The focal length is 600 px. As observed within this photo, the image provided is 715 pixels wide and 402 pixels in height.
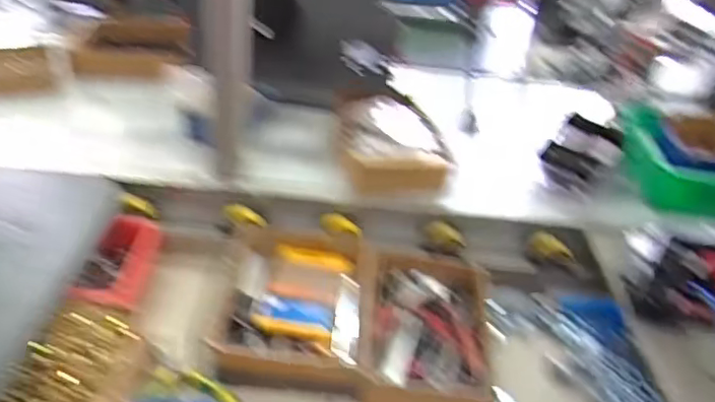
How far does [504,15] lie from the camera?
1929 millimetres

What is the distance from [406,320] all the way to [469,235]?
0.201m

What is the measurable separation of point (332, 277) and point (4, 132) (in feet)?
1.784

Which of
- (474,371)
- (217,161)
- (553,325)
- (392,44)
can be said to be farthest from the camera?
(392,44)

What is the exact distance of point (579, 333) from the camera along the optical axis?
0.725 m

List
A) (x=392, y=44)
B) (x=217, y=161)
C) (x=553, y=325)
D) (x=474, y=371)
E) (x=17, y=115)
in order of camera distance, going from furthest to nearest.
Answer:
(x=392, y=44) > (x=17, y=115) > (x=217, y=161) > (x=553, y=325) > (x=474, y=371)

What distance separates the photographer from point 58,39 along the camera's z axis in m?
1.267

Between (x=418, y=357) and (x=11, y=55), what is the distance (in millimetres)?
856

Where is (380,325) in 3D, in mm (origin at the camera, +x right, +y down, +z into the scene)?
(26, 140, 679)

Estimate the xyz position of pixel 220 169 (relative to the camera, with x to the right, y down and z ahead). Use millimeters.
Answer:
(-185, -43, 818)

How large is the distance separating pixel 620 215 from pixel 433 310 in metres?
0.362

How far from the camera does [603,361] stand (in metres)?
0.699

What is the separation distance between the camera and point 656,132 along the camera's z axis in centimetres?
98.6

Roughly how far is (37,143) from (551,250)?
76.0 cm

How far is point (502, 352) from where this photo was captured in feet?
2.306

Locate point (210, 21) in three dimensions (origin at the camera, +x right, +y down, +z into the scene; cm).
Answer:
(-17.5, -21.3, 71.9)

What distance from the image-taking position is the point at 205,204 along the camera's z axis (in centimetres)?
78.9

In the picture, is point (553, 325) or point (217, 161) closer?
point (553, 325)

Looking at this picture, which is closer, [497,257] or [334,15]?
[497,257]

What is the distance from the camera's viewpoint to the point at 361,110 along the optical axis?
91.7 centimetres

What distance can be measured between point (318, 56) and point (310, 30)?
43 millimetres

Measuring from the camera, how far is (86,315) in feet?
2.026
